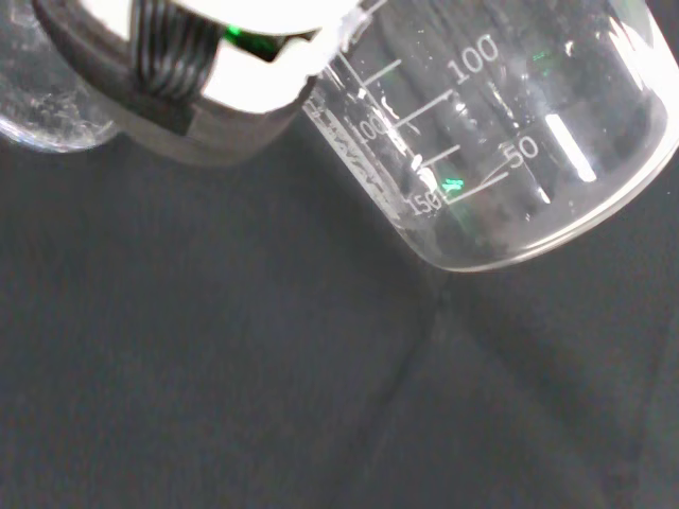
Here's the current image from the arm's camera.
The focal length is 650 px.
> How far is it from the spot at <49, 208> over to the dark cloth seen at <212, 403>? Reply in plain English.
About 9.5 cm apart.
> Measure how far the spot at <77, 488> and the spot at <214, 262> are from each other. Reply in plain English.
It's about 9.5 cm.
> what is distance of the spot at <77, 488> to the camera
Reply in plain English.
The camera is 22.2 cm from the spot at <77, 488>.
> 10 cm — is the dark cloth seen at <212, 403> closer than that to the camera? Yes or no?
No.
